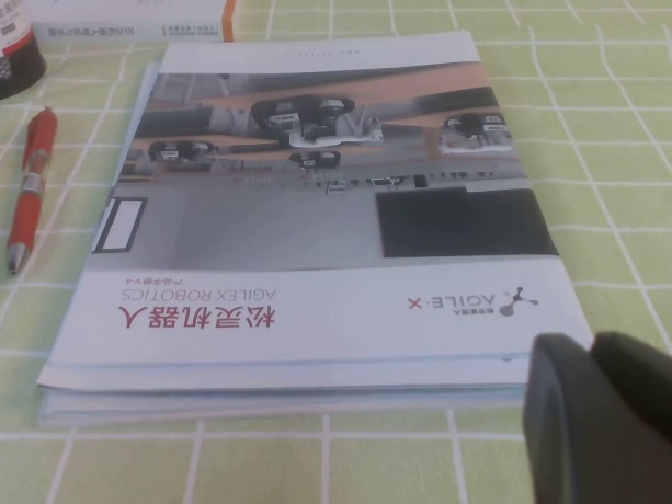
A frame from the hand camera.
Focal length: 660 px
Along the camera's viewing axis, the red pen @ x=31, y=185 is 346 mm out.
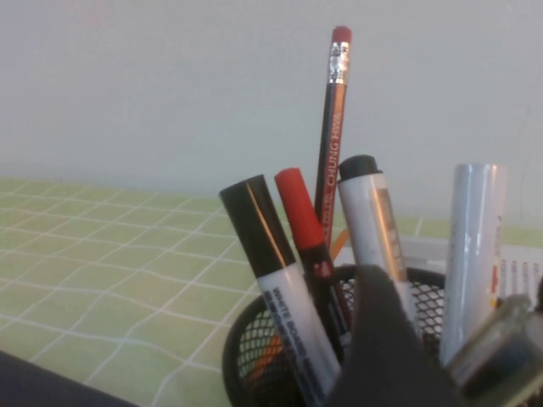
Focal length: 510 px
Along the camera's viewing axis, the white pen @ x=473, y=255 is 152 mm out.
